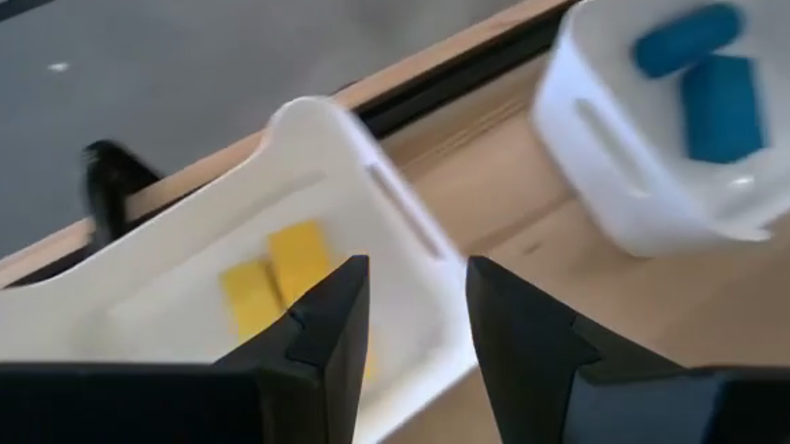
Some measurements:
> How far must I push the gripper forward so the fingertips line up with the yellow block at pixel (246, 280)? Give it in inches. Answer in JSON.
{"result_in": 4.7}
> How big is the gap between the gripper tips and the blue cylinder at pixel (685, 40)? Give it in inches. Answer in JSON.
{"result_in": 10.9}
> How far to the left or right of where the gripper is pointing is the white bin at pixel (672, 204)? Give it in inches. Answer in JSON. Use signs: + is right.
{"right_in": 4.8}
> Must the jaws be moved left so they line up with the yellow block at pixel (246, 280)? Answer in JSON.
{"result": true}
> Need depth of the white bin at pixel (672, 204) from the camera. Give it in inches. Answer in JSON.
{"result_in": 8.0}
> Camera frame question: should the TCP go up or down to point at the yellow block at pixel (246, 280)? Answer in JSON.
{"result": "down"}
